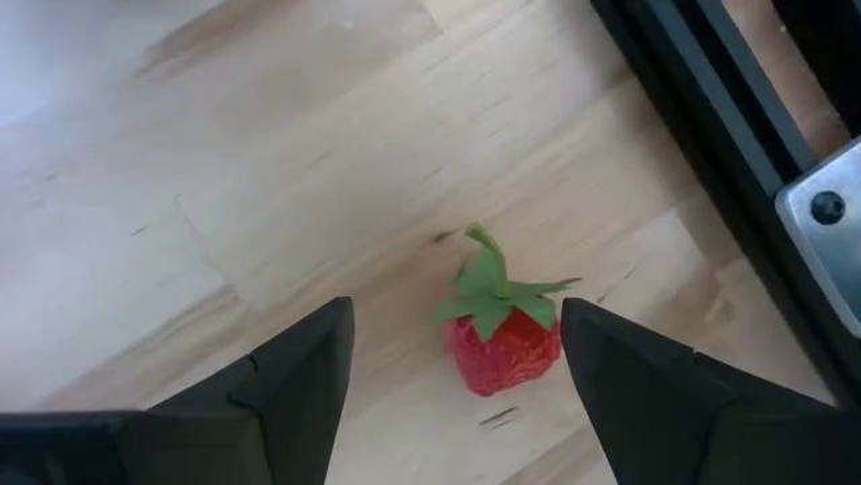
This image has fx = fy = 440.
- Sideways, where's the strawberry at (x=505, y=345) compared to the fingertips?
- right by 1.1cm
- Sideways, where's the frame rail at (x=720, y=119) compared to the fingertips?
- right by 7.4cm
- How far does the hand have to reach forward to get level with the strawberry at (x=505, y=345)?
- roughly 1.1cm
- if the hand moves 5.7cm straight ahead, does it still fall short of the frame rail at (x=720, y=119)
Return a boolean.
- false
